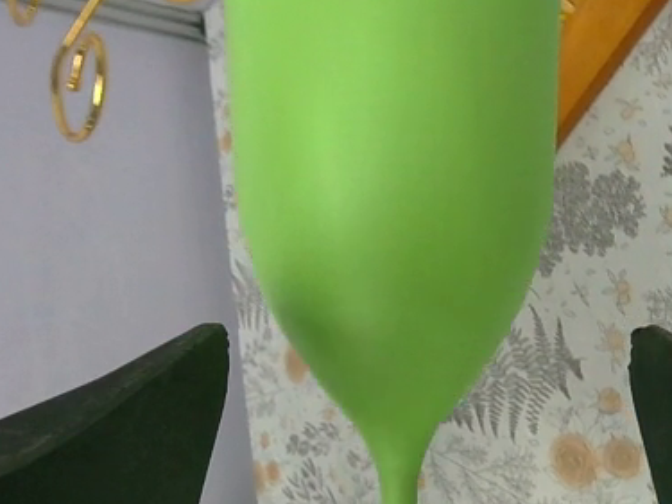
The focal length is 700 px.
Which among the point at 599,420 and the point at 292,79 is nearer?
the point at 292,79

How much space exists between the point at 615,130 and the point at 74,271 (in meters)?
0.639

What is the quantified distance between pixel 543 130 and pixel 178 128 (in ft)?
2.866

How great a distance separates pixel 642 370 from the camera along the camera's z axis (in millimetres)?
135

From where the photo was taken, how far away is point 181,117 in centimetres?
98.3

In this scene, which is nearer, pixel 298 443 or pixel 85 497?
pixel 85 497

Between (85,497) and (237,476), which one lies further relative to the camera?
(237,476)

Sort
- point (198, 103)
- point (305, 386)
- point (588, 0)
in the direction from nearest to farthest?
point (588, 0) → point (305, 386) → point (198, 103)

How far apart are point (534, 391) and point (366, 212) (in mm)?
424

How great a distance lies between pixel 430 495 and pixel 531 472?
118 millimetres

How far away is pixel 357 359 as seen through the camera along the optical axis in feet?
0.519

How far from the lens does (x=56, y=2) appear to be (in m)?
0.905

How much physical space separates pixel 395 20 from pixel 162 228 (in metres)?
0.829

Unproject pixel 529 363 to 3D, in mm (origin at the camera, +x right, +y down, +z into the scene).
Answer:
(150, 86, 529)

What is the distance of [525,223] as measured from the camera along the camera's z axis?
15.2 cm

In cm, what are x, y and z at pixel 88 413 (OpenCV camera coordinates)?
(-3.4, 2.3, 10.3)

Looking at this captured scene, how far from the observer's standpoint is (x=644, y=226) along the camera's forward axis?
1.481 feet

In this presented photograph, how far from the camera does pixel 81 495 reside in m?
0.094

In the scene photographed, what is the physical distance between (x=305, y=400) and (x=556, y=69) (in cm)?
65.0

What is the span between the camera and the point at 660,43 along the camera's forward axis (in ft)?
1.449

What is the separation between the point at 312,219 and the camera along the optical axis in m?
0.150

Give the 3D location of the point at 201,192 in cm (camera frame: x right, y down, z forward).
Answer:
(-17.7, -7.9, 97.5)

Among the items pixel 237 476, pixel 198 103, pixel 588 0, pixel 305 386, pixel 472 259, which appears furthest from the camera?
pixel 198 103
